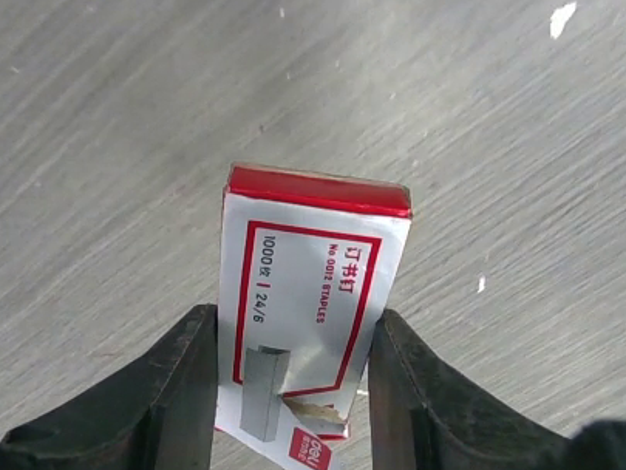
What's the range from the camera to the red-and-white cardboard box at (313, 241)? ~4.7 inches
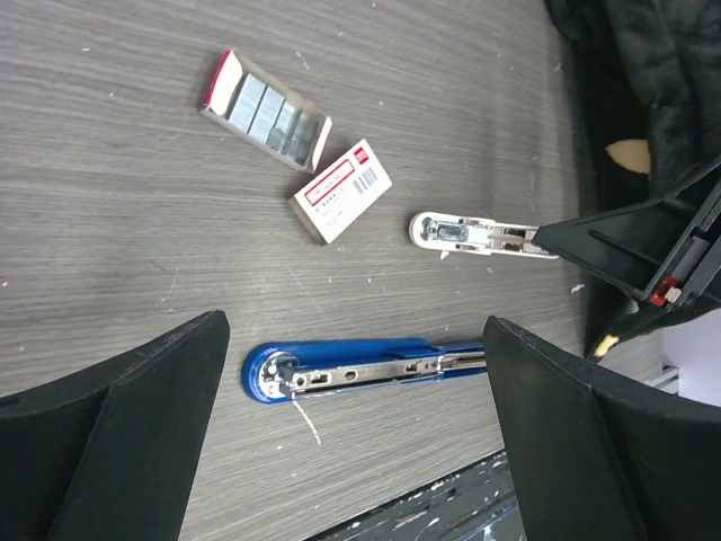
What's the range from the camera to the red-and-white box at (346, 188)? ~11.3 inches
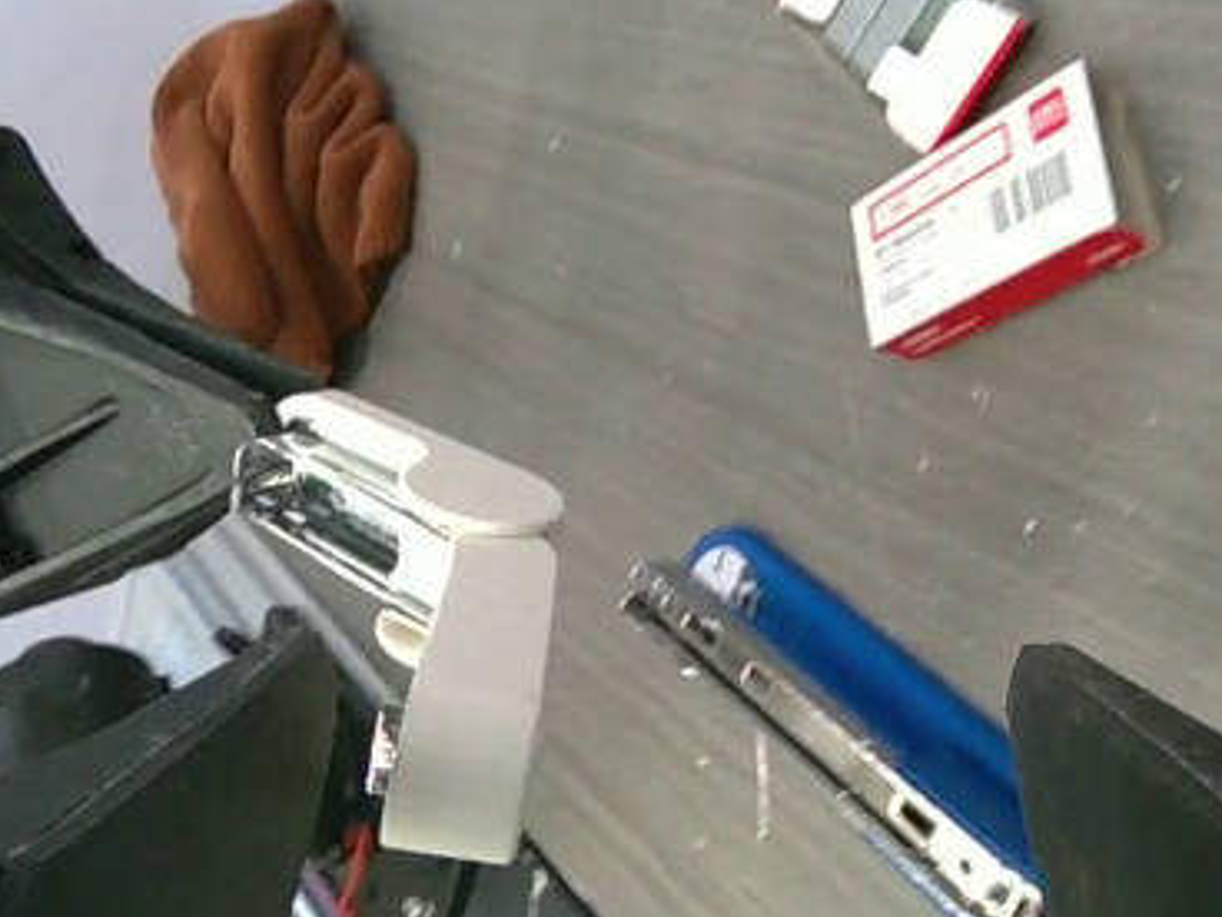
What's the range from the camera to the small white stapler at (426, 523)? ~7.8 inches
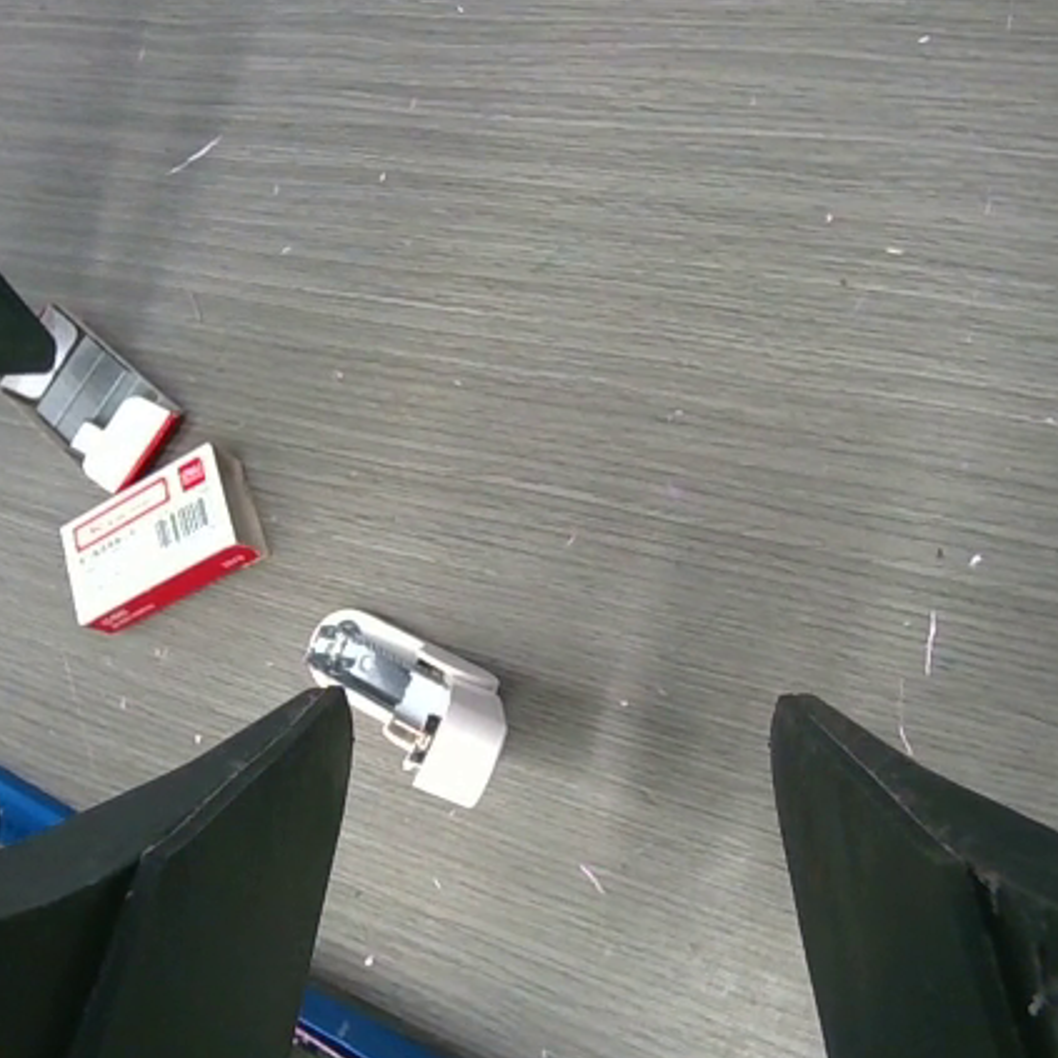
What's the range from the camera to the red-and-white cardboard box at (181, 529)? ~12.7 inches
